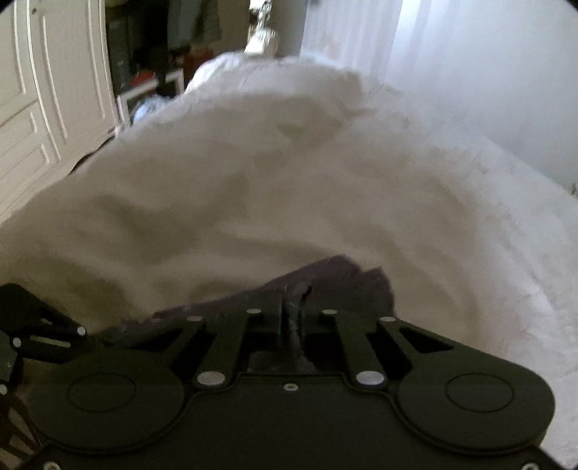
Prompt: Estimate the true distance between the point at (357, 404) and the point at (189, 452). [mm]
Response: 36 millimeters

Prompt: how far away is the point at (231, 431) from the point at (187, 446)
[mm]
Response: 10 millimeters

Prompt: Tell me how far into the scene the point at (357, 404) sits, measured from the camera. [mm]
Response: 50 millimeters

